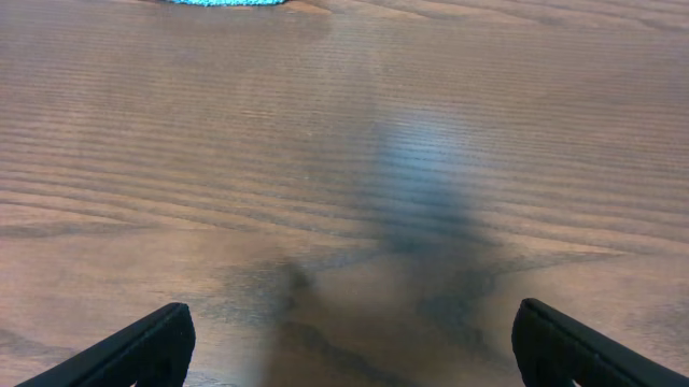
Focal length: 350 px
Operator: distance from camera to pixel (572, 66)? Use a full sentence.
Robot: From the look of it, pixel (572, 66) is 24.4 cm from the camera.
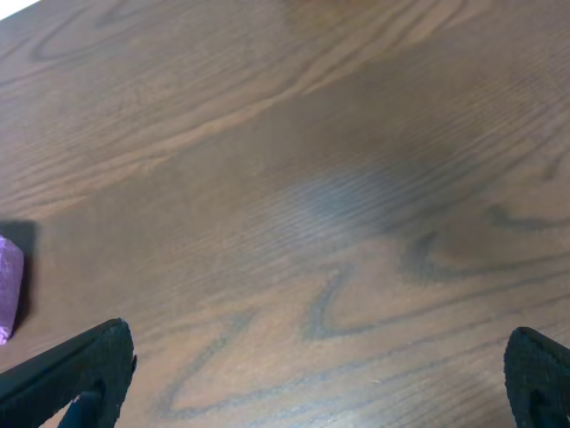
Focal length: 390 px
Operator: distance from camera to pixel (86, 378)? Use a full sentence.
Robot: From the look of it, pixel (86, 378) is 8.1 cm from the camera.
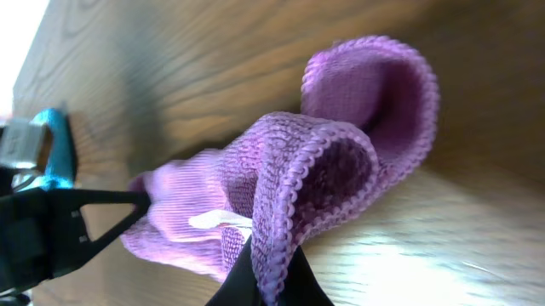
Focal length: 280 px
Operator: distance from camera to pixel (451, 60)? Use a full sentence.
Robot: From the look of it, pixel (451, 60) is 11.4 cm from the camera.
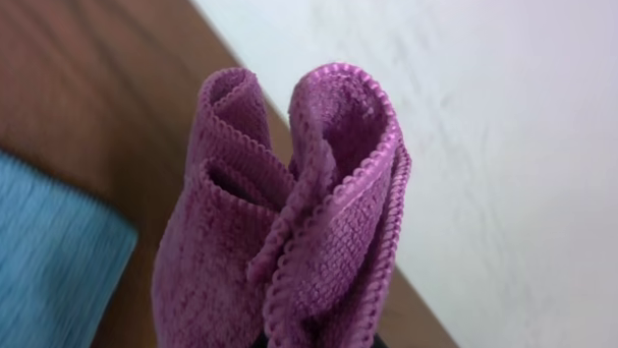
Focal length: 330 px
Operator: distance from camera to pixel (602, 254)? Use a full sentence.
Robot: From the look of it, pixel (602, 254) is 45.0 cm from the camera.
